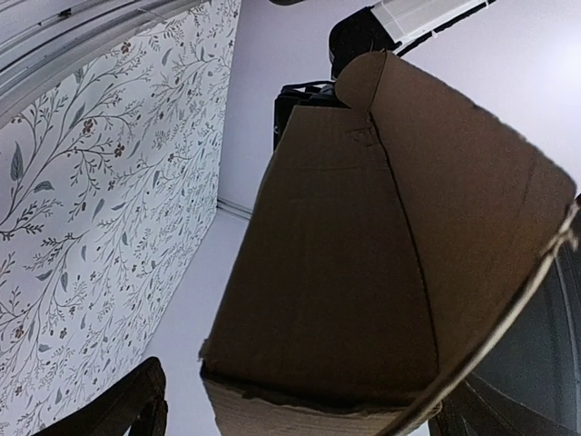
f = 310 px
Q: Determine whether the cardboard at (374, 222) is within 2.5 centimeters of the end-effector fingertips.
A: no
